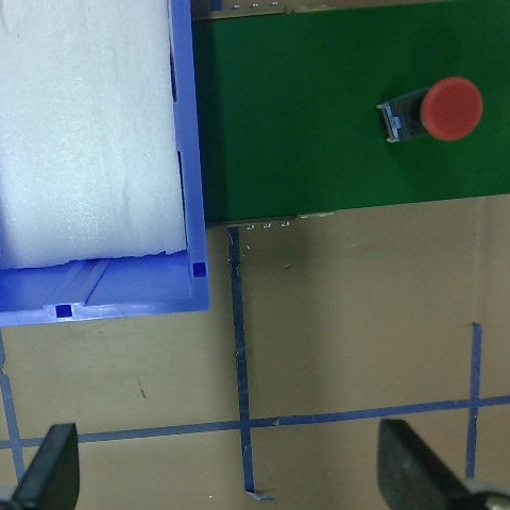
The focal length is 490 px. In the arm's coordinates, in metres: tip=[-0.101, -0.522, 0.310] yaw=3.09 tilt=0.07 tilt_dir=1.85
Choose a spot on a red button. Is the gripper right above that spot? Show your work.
Red button: pixel (451, 108)
Spot straight below the gripper: (199, 294)
Offset right in the image ~ 0.176 m
Offset up in the image ~ 0.120 m
Image right, in the arm's axes = (cos(yaw), sin(yaw)) = (cos(3.09), sin(3.09)) = (-0.999, 0.052)
Image up, in the arm's axes = (-sin(yaw), cos(yaw)) = (-0.052, -0.999)
Move = offset right * image right + offset up * image up = 0.176 * (-0.999, 0.052) + 0.120 * (-0.052, -0.999) = (-0.182, -0.111) m
Goal = tip + move = (-0.101, -0.522) + (-0.182, -0.111) = (-0.283, -0.633) m
Length of the move = sqrt((-0.182)**2 + (-0.111)**2) = 0.213 m
Lined up (within 0.02 m)? 0.213 >= 0.02, so no
